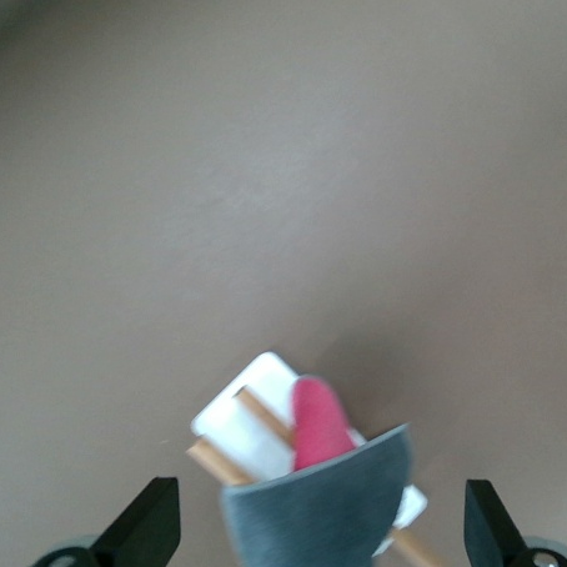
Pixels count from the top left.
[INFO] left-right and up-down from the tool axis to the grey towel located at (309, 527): 9 mm left / 30 mm down.
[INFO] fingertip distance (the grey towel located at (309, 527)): 42 mm.
